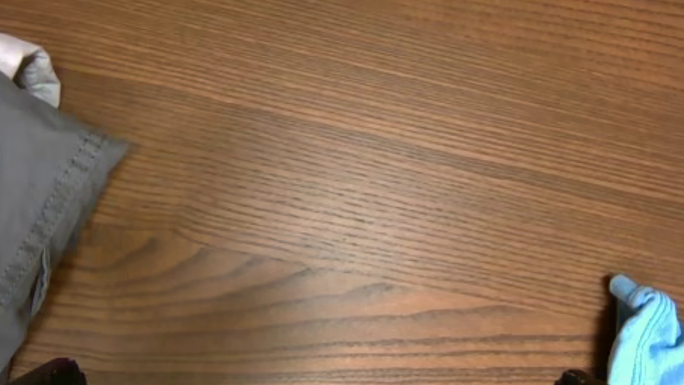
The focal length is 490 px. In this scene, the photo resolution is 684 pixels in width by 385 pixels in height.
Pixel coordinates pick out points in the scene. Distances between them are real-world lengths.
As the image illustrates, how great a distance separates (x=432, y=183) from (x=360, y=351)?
116mm

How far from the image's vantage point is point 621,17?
364mm

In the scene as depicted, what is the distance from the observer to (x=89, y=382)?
0.880ft

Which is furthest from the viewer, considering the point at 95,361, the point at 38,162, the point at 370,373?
the point at 370,373

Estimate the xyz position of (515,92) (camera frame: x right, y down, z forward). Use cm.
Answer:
(11.8, -6.7, 34.1)

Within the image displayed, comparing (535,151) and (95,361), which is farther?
(535,151)

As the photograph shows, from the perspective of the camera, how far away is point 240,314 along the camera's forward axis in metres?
0.289

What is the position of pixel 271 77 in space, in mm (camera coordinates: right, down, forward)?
(-45, -72, 309)

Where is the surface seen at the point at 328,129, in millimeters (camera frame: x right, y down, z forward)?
(-9, -40, 313)

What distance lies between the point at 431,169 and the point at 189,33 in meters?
0.174

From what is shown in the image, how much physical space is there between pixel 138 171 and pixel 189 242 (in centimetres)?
5.2

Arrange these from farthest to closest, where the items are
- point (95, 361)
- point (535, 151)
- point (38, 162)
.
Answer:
point (535, 151), point (95, 361), point (38, 162)

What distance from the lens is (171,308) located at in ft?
0.924

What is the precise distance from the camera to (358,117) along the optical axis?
0.317m

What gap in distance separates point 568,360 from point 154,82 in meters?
0.321

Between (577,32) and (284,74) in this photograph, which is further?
(577,32)

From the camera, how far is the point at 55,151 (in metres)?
0.227

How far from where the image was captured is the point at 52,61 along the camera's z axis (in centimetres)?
28.4

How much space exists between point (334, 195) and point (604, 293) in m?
0.199

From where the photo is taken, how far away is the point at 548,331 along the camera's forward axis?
32.8 centimetres

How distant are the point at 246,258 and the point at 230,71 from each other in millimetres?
116

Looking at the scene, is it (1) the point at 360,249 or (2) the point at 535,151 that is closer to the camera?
(1) the point at 360,249

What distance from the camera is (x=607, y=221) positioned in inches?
13.59
